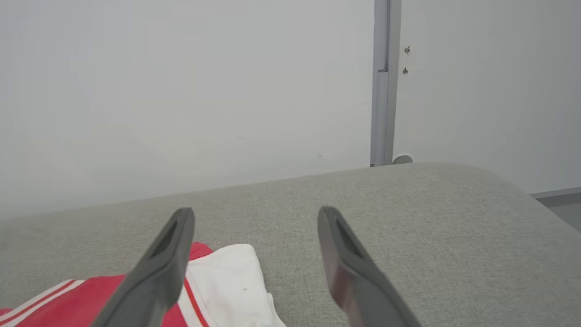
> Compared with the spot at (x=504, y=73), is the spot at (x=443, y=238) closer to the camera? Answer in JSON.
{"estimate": true}
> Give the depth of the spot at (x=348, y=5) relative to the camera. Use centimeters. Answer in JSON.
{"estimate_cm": 52.2}
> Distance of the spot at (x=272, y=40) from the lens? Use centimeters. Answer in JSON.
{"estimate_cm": 52.8}
